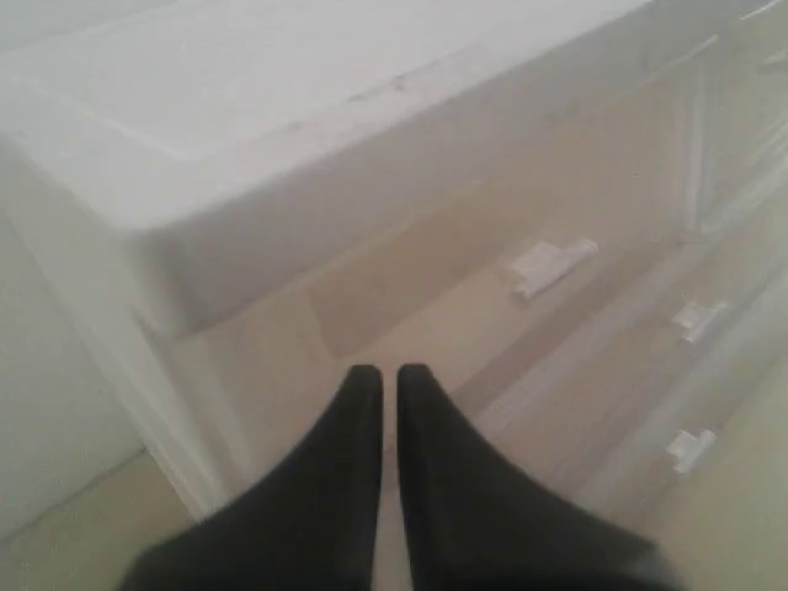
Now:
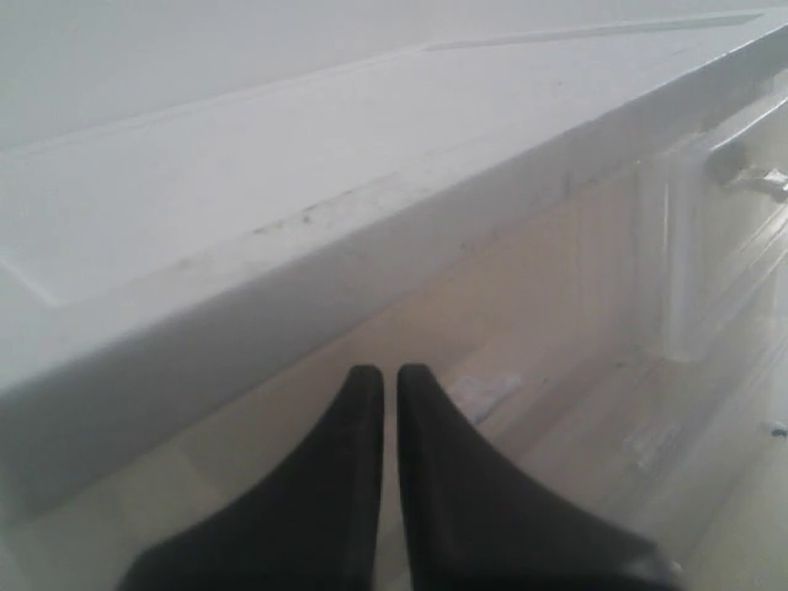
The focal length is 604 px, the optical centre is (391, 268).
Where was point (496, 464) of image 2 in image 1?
on the gripper
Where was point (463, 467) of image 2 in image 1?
on the gripper
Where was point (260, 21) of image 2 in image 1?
out of view
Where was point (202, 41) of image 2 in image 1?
out of view
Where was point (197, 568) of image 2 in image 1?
on the gripper
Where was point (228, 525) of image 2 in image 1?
on the gripper
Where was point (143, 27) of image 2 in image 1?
out of view
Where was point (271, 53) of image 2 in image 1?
out of view
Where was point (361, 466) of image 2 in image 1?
on the gripper
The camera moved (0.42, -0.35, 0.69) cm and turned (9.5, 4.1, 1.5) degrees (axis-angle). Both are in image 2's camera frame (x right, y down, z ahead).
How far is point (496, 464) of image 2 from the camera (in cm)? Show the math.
Match in image 1: it moves with the camera, so can't triangulate
Depth by eye: about 7.6 cm
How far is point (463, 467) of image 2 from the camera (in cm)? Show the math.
Match in image 1: it moves with the camera, so can't triangulate
Depth by eye: about 7.5 cm
